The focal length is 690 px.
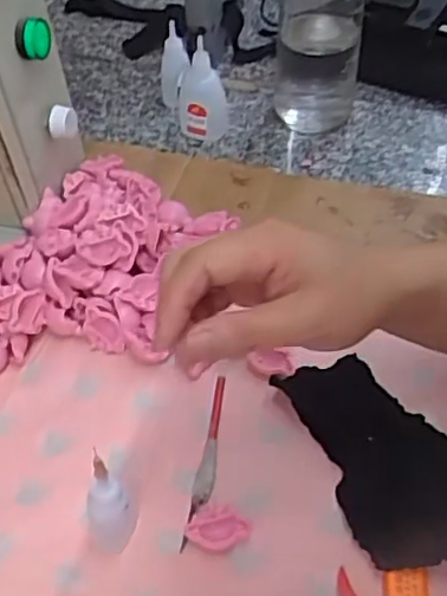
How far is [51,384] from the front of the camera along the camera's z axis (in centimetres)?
46.9

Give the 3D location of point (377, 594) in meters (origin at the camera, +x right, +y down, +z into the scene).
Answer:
(0.082, 0.159, 0.367)

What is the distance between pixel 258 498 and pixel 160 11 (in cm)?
58.4

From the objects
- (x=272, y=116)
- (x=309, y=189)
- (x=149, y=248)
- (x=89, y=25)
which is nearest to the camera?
(x=149, y=248)

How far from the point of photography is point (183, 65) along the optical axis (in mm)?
654

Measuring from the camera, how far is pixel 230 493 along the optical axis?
1.354 ft

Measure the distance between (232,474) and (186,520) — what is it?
41 mm

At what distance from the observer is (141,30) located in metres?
0.755

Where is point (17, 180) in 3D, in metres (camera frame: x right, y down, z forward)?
(-0.153, -0.087, 0.511)

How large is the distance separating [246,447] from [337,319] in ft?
0.504

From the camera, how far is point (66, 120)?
0.534m

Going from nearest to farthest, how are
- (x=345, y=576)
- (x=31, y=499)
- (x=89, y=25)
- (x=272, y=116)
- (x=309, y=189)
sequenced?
(x=345, y=576) < (x=31, y=499) < (x=309, y=189) < (x=272, y=116) < (x=89, y=25)

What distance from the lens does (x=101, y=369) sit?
47.9 centimetres

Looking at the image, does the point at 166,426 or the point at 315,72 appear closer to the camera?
the point at 166,426

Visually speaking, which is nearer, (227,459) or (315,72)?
(227,459)

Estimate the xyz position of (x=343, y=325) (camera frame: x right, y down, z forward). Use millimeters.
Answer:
(54, 13, 315)

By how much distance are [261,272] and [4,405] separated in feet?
0.773

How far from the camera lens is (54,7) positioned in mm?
808

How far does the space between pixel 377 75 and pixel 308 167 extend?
13.3cm

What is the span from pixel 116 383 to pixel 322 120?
1.073 ft

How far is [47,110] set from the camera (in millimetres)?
535

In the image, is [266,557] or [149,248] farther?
[149,248]

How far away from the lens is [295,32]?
24.21 inches
